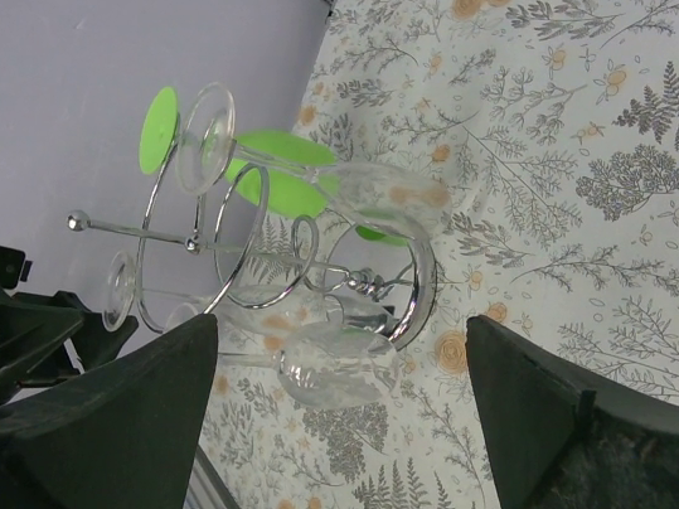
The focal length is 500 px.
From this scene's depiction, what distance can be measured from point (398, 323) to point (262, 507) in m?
0.320

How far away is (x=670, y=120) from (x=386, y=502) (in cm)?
40.8

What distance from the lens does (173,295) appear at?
743 mm

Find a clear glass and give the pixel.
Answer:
[339,357]

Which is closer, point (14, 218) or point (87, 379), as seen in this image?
point (87, 379)

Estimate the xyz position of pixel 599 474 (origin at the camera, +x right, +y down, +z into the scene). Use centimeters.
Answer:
(3.8, 3.2, 7.1)

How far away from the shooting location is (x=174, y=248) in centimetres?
72.6

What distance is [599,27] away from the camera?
1.318 feet

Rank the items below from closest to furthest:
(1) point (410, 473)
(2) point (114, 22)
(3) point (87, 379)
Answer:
(3) point (87, 379)
(1) point (410, 473)
(2) point (114, 22)

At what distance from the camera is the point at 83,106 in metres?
0.605

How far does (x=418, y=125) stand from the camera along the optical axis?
529mm

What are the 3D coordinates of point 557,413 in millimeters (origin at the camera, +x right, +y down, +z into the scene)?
(38, 28, 84)

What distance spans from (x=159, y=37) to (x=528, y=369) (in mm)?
666

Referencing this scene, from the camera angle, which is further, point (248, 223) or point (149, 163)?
point (248, 223)

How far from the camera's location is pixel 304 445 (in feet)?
1.881

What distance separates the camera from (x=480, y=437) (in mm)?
415

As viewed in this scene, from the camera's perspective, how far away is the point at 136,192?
67.5 centimetres

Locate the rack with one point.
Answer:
(251,226)

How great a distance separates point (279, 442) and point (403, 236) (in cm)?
31.0
